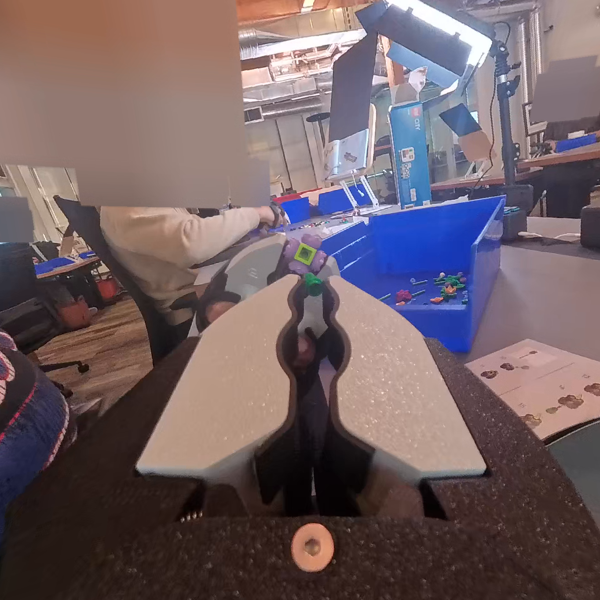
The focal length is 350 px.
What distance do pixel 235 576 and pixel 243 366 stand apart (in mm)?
45

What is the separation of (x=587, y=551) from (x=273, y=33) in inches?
206.68

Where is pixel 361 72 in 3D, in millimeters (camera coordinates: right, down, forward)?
(219, -790, 1228)

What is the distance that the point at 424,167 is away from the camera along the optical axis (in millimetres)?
837

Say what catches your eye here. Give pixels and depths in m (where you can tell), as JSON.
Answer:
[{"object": "open instruction booklet", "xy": [560, 387], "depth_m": 0.240}, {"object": "flower", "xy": [305, 253], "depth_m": 0.159}, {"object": "blue bin", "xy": [486, 291]}]

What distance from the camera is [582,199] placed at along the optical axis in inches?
80.31

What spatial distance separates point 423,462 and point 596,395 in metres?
0.240

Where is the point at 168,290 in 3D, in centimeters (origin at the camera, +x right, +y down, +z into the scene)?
(-38.6, -2.9, 107.5)

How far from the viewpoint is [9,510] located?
195mm

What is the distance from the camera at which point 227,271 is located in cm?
20.4

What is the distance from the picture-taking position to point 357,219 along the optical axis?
3.316ft

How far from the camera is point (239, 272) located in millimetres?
199

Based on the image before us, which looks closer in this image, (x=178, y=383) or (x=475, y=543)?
(x=475, y=543)

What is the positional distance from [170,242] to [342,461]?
94.4 cm

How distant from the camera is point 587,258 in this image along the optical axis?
466 millimetres

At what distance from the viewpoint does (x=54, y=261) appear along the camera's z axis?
13.217ft
